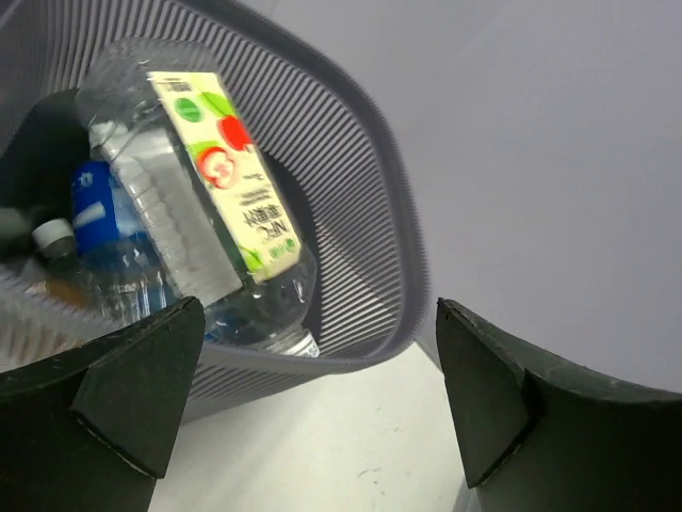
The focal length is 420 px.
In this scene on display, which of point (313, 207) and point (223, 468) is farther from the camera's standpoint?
point (223, 468)

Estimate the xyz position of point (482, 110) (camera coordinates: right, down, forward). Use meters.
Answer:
(0.189, -0.189, 0.527)

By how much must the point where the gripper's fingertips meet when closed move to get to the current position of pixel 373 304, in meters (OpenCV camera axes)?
(0.033, 0.014, 0.138)

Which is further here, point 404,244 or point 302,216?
point 302,216

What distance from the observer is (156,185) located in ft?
0.926

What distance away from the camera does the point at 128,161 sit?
0.284 metres

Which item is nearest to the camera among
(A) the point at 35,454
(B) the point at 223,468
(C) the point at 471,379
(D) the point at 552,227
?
(A) the point at 35,454

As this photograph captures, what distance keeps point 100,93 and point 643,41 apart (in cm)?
50.6

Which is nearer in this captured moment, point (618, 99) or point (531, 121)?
point (618, 99)

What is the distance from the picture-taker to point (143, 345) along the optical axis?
10.4 centimetres

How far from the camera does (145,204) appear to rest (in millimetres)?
280

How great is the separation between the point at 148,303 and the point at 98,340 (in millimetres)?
184

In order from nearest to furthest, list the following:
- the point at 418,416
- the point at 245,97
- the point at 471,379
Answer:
the point at 471,379
the point at 245,97
the point at 418,416

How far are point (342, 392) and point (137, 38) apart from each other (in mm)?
437

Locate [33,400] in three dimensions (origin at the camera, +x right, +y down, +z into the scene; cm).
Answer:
(-4.9, 2.3, 6.7)

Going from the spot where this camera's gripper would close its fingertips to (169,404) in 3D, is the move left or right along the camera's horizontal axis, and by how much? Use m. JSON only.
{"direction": "left", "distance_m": 0.042}

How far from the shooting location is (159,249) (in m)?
0.276

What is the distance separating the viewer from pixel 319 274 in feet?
1.152

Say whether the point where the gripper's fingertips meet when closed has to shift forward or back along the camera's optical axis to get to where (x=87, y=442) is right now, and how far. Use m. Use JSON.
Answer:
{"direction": "back", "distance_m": 0.068}

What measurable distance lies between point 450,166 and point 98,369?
55.9cm

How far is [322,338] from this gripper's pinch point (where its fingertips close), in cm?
17.5

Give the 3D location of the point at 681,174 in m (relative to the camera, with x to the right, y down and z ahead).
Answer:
(0.381, -0.094, 0.453)

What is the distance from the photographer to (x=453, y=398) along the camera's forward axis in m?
0.125

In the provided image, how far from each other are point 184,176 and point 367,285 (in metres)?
0.146

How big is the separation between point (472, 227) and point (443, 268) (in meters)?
0.085

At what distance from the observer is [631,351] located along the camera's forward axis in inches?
22.42

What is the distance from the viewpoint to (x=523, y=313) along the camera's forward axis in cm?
62.4
